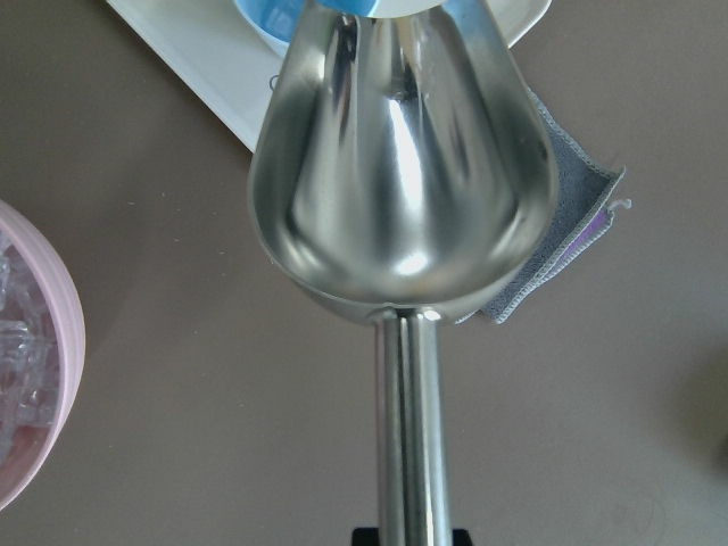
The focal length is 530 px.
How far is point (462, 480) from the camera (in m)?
0.380
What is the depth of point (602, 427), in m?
0.384
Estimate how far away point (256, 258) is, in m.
0.347
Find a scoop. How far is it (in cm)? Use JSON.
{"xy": [403, 179], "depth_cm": 11.9}
